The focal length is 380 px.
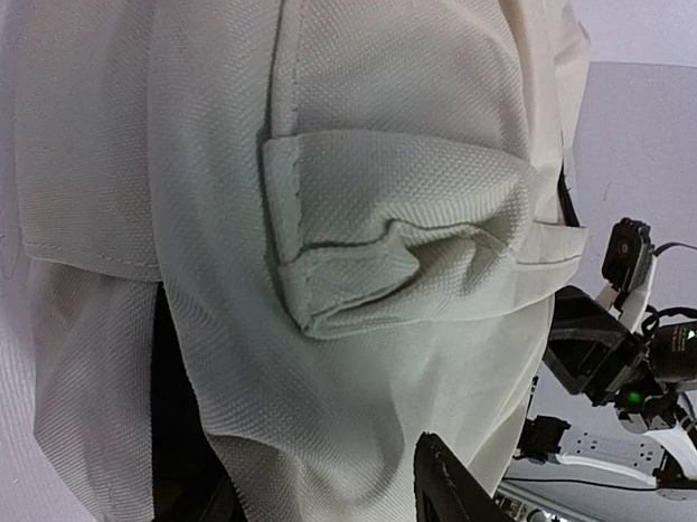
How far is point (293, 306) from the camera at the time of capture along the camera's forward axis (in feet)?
0.286

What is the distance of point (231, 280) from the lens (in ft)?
0.253

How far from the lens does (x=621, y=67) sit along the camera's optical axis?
632 mm

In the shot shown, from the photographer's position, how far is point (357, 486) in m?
0.087

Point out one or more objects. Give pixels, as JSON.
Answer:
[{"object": "bag", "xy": [360, 219]}]

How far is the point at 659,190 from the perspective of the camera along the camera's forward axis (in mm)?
602

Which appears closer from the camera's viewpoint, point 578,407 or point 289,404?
point 289,404

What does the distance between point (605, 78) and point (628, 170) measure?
221 mm

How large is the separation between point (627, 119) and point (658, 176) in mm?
143

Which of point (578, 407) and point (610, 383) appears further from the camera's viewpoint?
point (578, 407)

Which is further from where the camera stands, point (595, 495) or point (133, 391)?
point (595, 495)

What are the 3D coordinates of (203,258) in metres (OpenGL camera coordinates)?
(-0.030, 0.000, -0.074)

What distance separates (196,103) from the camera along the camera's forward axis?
6.9cm

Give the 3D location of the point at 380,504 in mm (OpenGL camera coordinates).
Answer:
(9, -68, -91)

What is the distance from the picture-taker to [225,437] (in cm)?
7.1

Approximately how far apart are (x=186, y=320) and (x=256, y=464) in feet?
0.112

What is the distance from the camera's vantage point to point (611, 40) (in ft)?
1.857

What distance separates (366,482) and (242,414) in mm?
41
